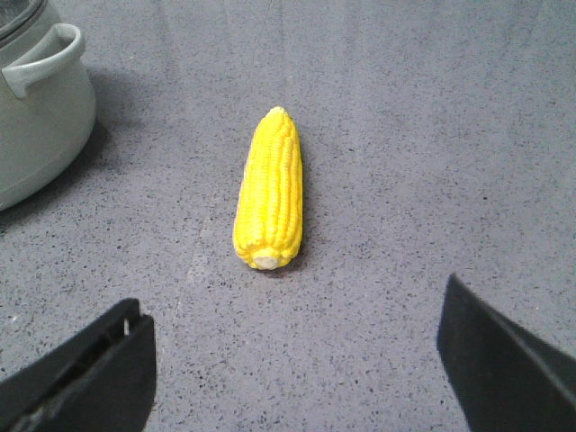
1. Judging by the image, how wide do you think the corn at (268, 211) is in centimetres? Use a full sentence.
The breadth of the corn at (268, 211) is about 4.8 cm.
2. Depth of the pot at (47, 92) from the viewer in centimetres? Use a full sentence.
The pot at (47, 92) is at a depth of 35.0 cm.
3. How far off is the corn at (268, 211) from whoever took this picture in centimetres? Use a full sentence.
In this image, the depth of the corn at (268, 211) is roughly 32.0 cm.
